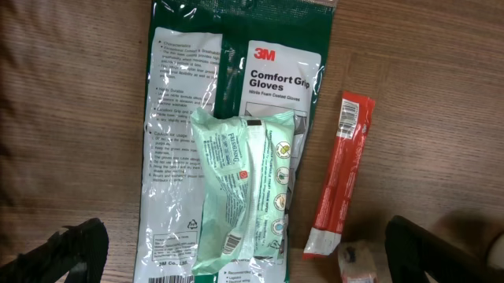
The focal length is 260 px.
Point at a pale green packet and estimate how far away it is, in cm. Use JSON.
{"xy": [244, 144], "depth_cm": 18.0}
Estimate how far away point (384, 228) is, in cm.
24.8
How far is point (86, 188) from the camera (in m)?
0.209
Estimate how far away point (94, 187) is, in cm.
20.9
